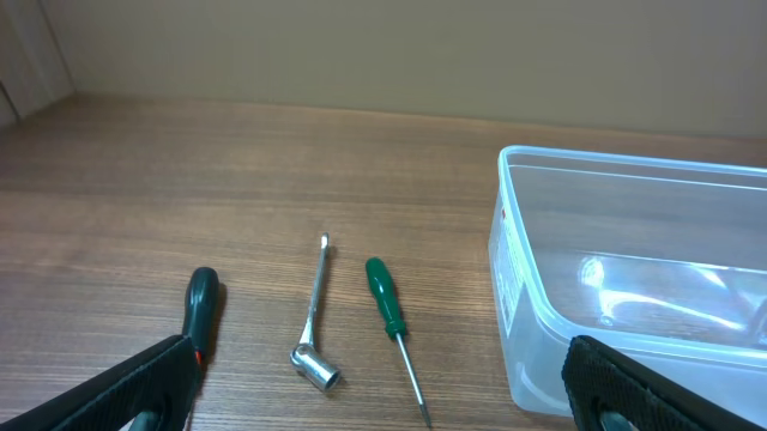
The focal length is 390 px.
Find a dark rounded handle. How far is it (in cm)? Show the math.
Position in the image: (204, 283)
Edge pixels: (186, 309), (214, 313)
Apparent size = √((214 - 186)² + (313 - 309)²) = 28 px
True size ≈ 1.9 cm
Distance = focal length × true size / apparent size = 390 × 1.9 / 28 = 26.5 cm
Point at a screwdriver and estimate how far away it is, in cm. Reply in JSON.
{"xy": [379, 277], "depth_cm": 31.0}
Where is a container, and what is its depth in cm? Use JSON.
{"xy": [629, 234], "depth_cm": 33.2}
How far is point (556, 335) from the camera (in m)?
0.177
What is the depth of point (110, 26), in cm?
55.1
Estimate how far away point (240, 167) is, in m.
0.456
